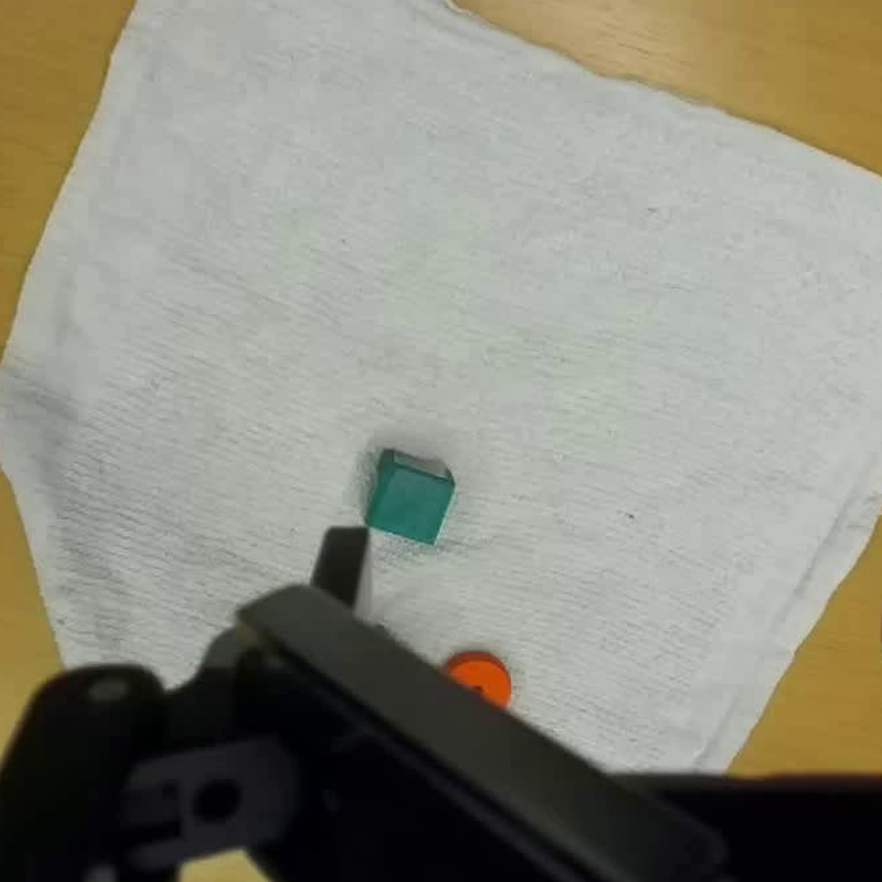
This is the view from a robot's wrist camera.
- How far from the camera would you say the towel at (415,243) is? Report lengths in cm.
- 44.0 centimetres
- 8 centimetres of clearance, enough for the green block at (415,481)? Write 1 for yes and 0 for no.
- 1
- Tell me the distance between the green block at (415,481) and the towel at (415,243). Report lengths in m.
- 0.108 metres
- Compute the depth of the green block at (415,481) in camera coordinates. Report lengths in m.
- 0.440 metres
